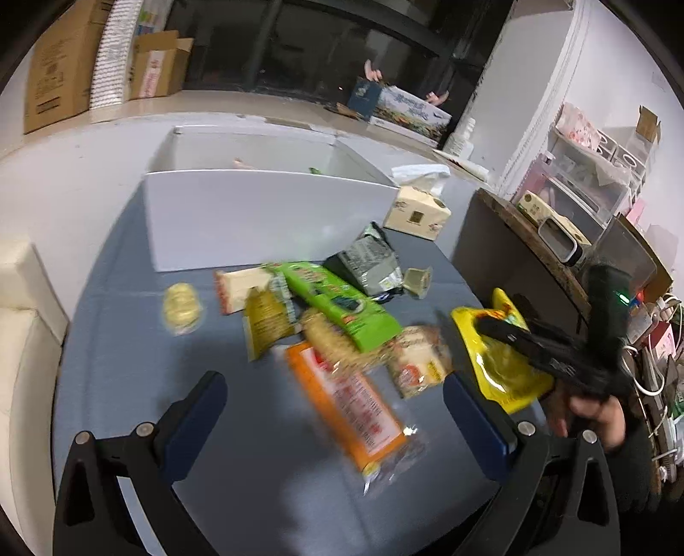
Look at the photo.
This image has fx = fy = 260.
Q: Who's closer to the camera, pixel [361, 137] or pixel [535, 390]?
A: Pixel [535, 390] is the nearer one.
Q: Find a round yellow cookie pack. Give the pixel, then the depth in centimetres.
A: [182, 306], 20 centimetres
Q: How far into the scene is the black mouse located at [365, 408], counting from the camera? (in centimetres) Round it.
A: This image doesn't seem to have a black mouse in it.
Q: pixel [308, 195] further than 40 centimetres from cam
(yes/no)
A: no
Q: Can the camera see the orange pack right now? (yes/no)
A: yes
